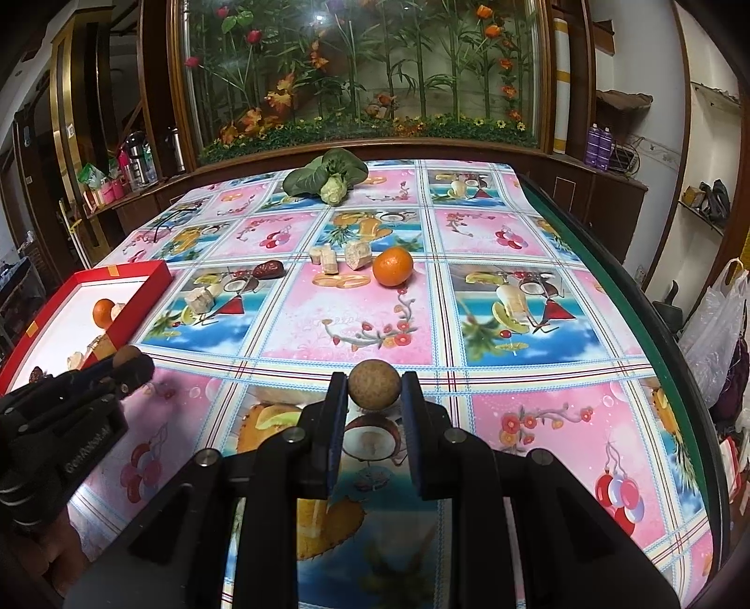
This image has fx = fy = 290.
Input: What would you say the width of the orange at <394, 265> is?
Output: Somewhere near 3.5 cm.
Input: how far away is the orange at <394, 265> from the camera in this shot
Output: It's about 23.5 cm away.
